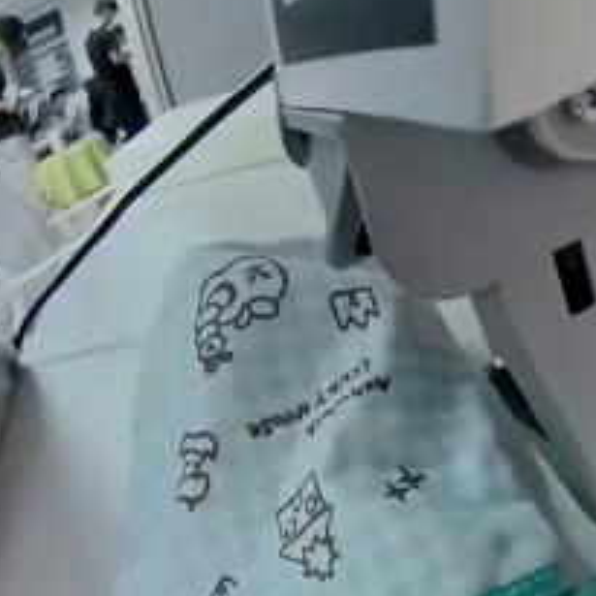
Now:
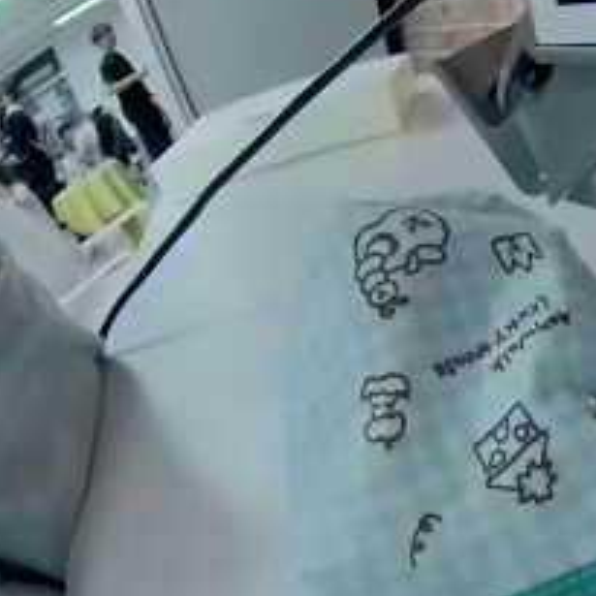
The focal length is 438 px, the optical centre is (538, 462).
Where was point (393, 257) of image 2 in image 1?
[229, 309]
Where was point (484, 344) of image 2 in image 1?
[304, 405]
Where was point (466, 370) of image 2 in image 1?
[282, 431]
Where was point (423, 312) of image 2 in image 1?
[243, 370]
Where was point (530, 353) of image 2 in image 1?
[338, 420]
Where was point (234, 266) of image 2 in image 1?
[152, 282]
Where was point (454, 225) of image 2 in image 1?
[295, 276]
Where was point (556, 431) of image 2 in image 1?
[341, 507]
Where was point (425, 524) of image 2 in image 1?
[222, 587]
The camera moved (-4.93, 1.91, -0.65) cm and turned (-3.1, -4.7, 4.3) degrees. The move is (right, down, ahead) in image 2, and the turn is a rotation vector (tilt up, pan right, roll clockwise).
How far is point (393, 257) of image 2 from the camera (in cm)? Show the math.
Same point in image 1: (229, 309)
Lens distortion: too large to triangulate
Depth by eye ≈ 14.1 cm
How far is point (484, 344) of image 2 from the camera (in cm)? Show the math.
Same point in image 1: (304, 405)
Lens distortion: too large to triangulate
Depth by eye ≈ 14.6 cm
